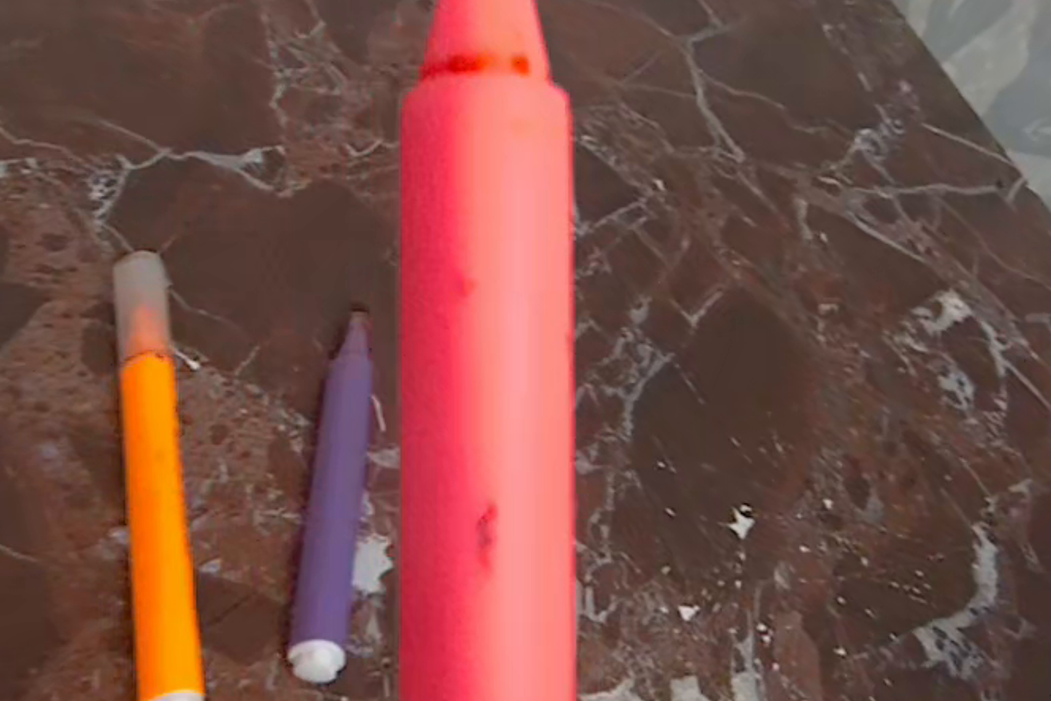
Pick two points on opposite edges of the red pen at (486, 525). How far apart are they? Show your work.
Actual size ≈ 1.4 cm
Edge pixels: (402, 527), (571, 525)
Apparent size = √((571 - 402)² + (527 - 525)²) = 169 px
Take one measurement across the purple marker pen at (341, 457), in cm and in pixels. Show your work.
Actual size ≈ 11.6 cm
Edge pixels: (312, 682), (360, 314)
Apparent size = √((360 - 312)² + (682 - 314)²) = 371 px
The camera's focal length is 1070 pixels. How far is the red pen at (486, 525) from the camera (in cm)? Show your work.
Depth = focal length · actual size / apparent size = 1070 · 1.4 / 169 = 8.9 cm
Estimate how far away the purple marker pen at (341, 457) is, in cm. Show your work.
Depth = focal length · actual size / apparent size = 1070 · 11.6 / 371 = 33.5 cm
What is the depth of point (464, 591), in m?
0.085
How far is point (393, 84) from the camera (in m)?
0.452
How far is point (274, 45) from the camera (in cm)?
43.0
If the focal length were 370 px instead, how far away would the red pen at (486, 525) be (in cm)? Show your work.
Depth = focal length · actual size / apparent size = 370 · 1.4 / 169 = 3.1 cm
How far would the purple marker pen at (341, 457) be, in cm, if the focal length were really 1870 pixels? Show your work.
Depth = focal length · actual size / apparent size = 1870 · 11.6 / 371 = 58.5 cm
